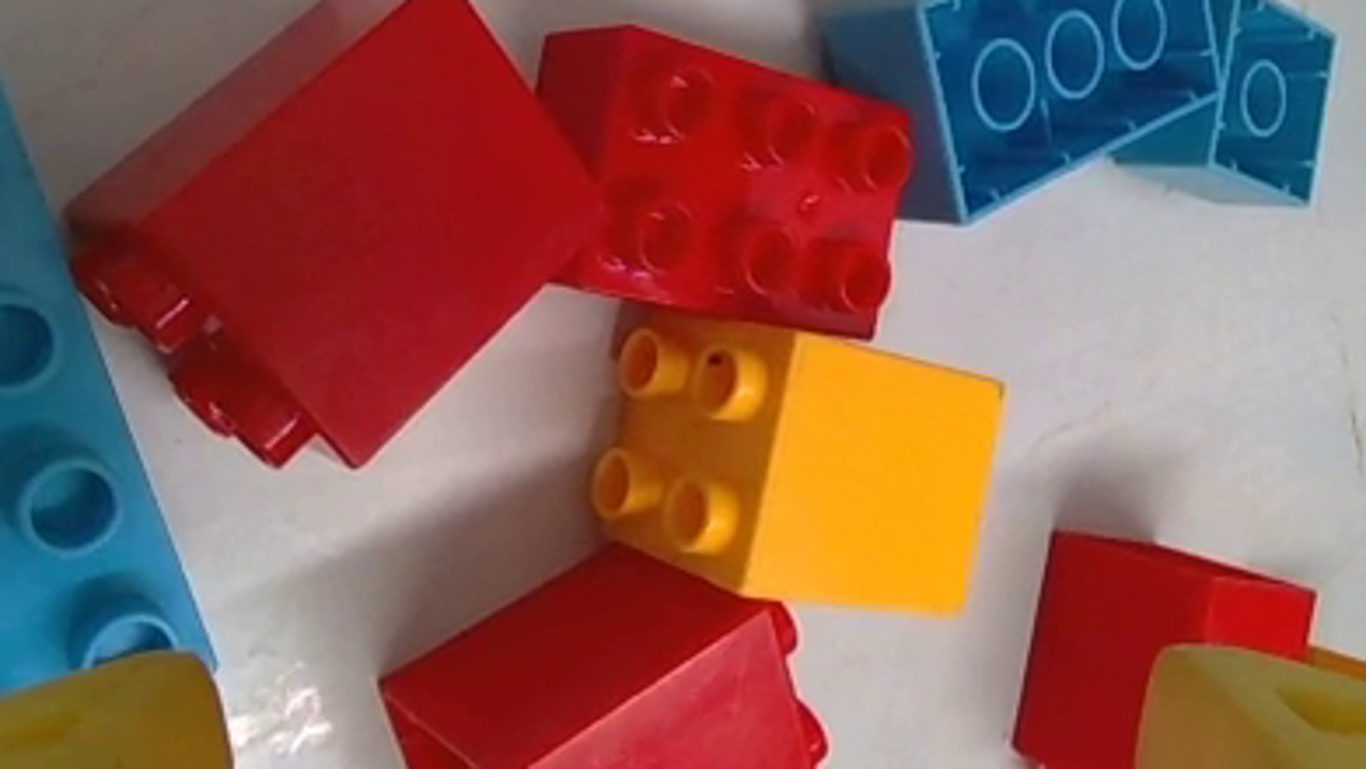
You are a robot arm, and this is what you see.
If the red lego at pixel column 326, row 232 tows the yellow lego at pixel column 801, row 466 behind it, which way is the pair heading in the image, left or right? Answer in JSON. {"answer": "left"}
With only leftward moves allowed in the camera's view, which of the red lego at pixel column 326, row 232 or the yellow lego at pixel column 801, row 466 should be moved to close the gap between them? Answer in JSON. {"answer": "the yellow lego"}
